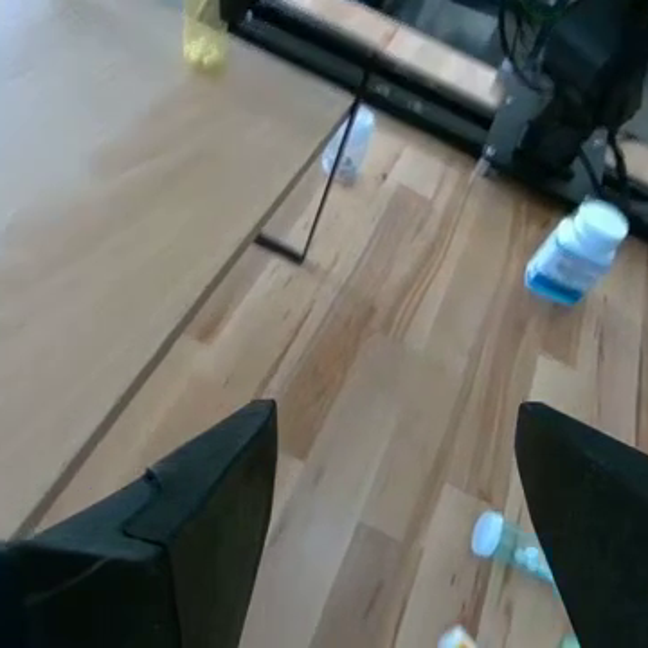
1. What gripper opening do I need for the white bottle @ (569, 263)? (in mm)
I'd put it at 53 millimeters.
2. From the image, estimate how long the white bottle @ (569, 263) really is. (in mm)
I'd say 92 millimeters.
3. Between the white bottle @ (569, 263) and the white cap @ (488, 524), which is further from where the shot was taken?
The white bottle, it's more distant.
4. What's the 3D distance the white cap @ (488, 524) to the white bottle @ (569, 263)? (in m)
It's about 0.229 meters.
